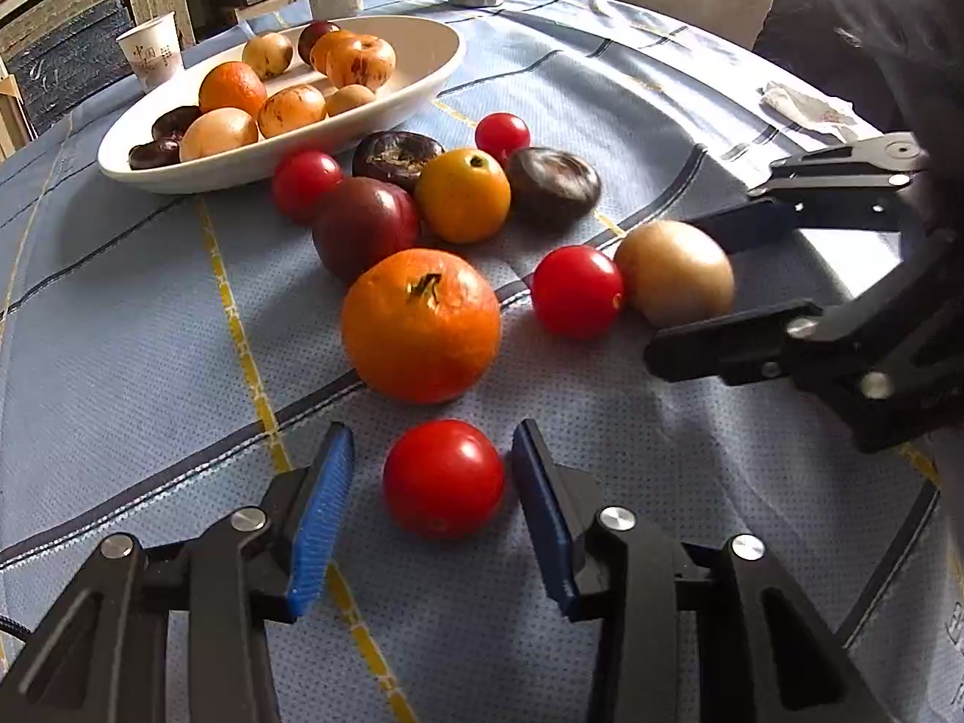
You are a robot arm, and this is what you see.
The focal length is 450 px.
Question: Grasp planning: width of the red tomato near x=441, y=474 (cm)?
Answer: Around 2.9 centimeters across.

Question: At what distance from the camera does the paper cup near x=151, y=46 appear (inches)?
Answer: Its depth is about 13.6 inches.

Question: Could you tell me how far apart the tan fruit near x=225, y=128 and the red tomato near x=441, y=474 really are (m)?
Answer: About 0.201 meters apart.

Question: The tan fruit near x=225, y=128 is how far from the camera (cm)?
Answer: That's 20.0 centimeters.

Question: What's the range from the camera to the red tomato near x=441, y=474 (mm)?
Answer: About 98 millimeters.

